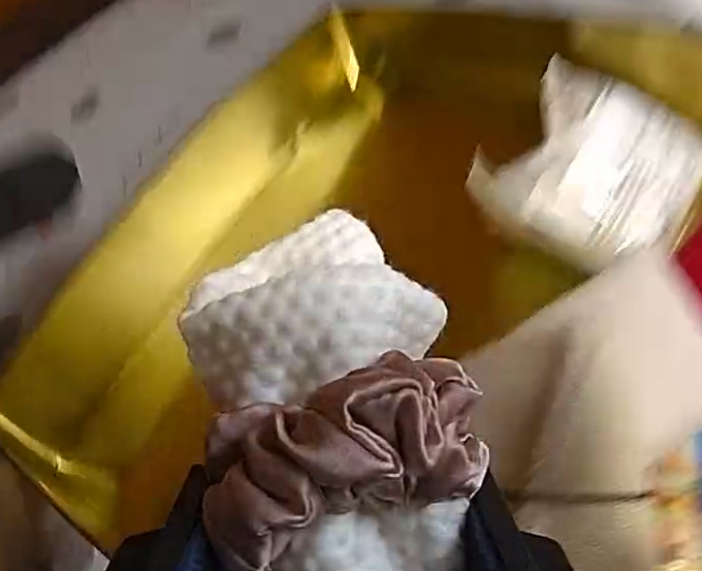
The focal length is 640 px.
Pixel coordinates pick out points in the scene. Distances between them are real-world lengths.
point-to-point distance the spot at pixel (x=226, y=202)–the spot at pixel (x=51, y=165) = 17 cm
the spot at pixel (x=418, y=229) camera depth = 27 cm
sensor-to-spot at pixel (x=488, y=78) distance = 31 cm
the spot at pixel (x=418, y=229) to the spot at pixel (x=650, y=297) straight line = 12 cm
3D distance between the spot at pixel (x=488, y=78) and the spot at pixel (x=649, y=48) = 9 cm
